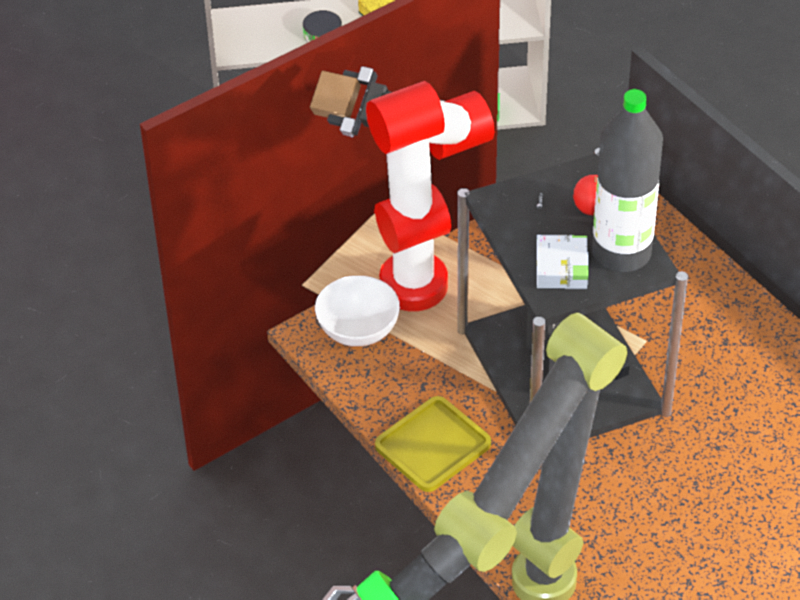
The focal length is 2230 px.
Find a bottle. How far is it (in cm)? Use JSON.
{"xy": [627, 187], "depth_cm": 314.5}
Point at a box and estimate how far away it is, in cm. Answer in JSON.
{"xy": [335, 95], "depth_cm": 369.7}
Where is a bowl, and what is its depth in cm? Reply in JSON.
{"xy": [357, 310], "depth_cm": 365.7}
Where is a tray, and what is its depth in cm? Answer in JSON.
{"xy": [433, 443], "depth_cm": 347.6}
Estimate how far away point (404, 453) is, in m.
3.46
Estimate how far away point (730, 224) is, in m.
3.78
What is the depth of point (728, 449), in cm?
346.2
